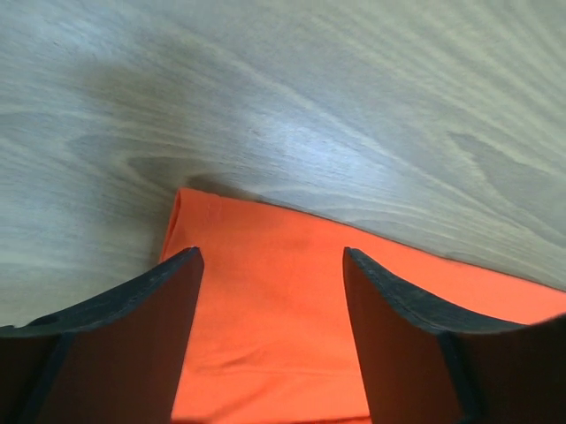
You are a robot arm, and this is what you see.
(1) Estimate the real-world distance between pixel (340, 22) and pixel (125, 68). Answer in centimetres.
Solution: 10.1 cm
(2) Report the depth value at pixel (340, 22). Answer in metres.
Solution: 0.165 m
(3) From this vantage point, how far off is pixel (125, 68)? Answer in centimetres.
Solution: 14.0 cm
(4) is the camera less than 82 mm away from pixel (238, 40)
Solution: no
